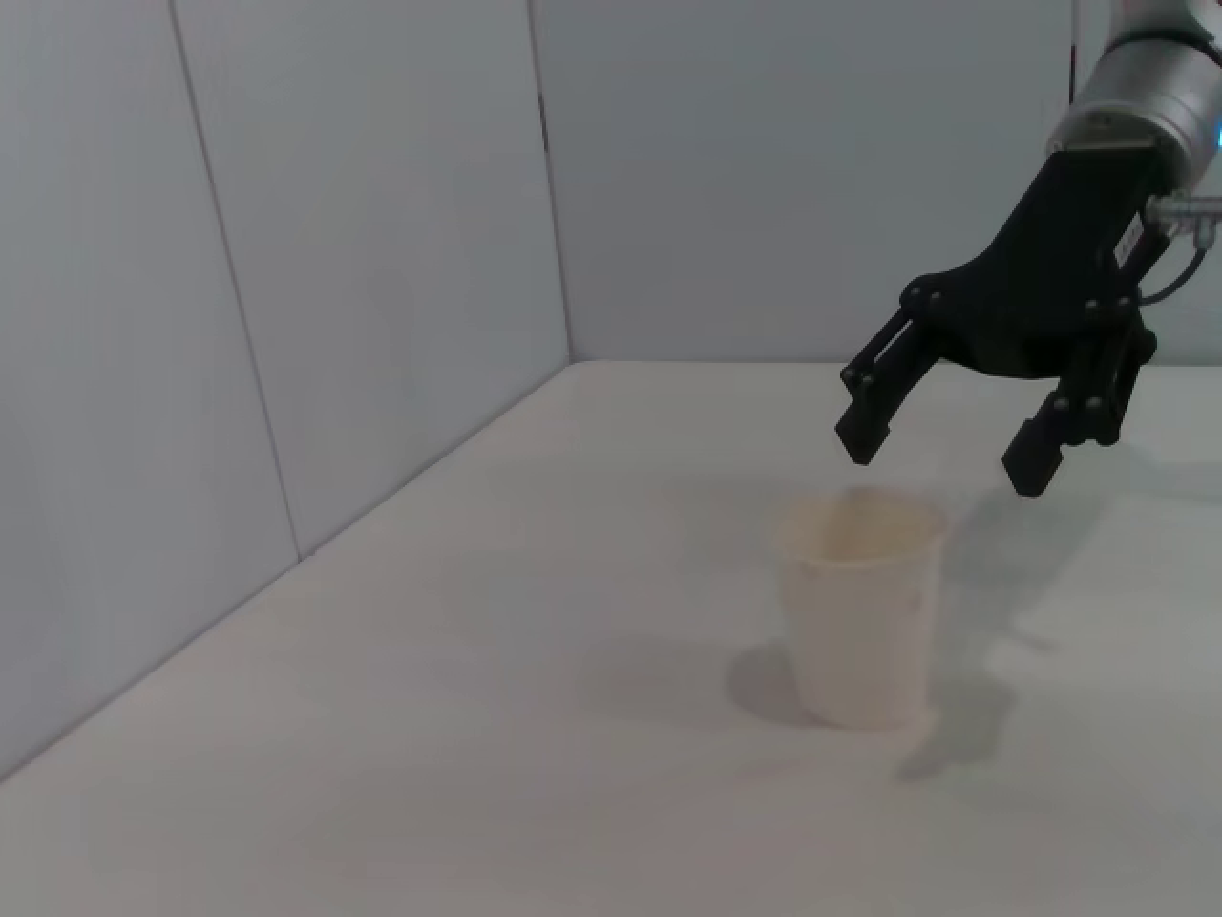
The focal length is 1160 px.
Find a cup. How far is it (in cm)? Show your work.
Location: (871, 610)
Opposite edges: (863, 490), (863, 728)
Size in pixels = 728 - 490 = 238 px
Actual size ~ 9.8 cm
Distance = focal length * actual size / size in pixels = 1160 * 9.8 / 238 = 47.8 cm
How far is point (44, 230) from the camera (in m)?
0.505
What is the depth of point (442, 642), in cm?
56.9
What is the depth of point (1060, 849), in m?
0.399
